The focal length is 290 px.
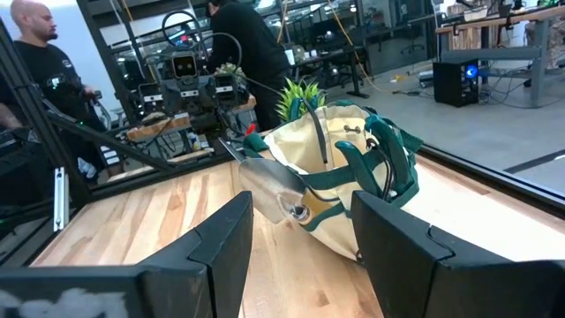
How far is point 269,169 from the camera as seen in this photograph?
23.4 centimetres

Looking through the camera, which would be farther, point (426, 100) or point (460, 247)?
point (426, 100)

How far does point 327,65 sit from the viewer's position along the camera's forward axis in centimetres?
472.2

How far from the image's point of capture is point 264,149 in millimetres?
354

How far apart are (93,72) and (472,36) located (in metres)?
4.286

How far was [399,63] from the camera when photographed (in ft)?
16.168

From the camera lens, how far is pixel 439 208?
1.240ft

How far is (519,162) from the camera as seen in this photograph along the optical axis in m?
1.915

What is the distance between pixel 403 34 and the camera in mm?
4788

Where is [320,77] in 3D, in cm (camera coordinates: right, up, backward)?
(65.6, 132.8, -477.3)

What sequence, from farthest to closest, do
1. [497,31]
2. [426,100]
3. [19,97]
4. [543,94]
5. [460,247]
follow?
[426,100]
[497,31]
[543,94]
[19,97]
[460,247]

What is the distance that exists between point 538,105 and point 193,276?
355.0 centimetres

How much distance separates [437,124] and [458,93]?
585 millimetres

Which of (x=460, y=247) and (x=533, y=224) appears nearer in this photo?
(x=460, y=247)

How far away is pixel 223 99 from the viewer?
0.588 metres

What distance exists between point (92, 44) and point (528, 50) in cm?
433.2

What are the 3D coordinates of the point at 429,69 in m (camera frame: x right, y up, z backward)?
(2.396, 1.420, -4.607)

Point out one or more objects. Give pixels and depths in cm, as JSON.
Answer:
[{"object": "table", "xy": [168, 221], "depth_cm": 52.5}, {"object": "grey metal blade", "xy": [274, 187], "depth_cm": 23.4}]
